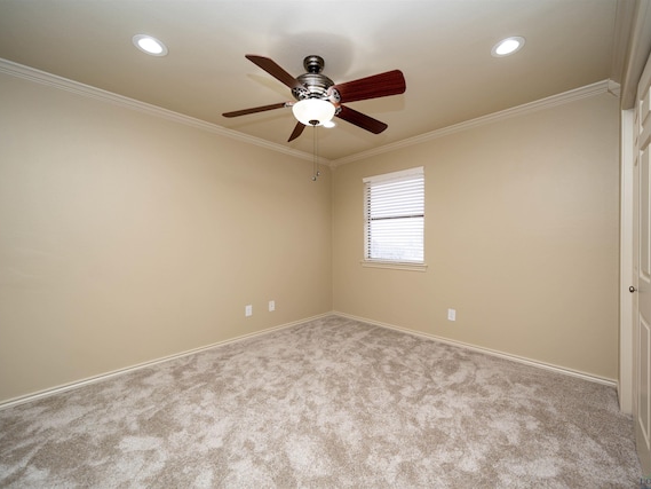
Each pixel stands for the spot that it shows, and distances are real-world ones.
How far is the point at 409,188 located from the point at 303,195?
58.9 inches

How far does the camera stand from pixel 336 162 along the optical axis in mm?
4467

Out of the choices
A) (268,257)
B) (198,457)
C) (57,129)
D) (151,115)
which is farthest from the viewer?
(268,257)

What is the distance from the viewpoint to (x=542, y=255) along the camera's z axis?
262 cm

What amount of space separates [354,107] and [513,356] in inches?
115

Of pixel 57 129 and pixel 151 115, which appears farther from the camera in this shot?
pixel 151 115

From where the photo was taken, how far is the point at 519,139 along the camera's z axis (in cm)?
275

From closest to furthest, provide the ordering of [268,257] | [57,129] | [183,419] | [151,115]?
1. [183,419]
2. [57,129]
3. [151,115]
4. [268,257]

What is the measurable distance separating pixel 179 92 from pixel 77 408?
8.56 feet

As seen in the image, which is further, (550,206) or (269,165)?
(269,165)

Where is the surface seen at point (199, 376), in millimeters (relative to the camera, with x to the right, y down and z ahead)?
(-1131, 1181, 2518)

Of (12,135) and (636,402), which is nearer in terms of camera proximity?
(636,402)

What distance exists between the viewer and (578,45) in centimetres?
184

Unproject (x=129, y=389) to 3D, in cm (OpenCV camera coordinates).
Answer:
(-160, 119, 229)

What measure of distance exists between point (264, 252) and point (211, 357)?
1.38 metres

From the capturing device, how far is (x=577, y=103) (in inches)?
95.5

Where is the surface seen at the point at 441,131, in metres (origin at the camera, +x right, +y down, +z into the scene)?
(1.35, -1.32, 3.25)

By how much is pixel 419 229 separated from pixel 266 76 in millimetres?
2435

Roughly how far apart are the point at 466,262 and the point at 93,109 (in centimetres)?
389

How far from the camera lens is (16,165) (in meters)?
2.09

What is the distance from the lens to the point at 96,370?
2430 millimetres

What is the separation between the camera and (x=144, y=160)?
2.70m

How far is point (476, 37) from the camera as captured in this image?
1.77 meters
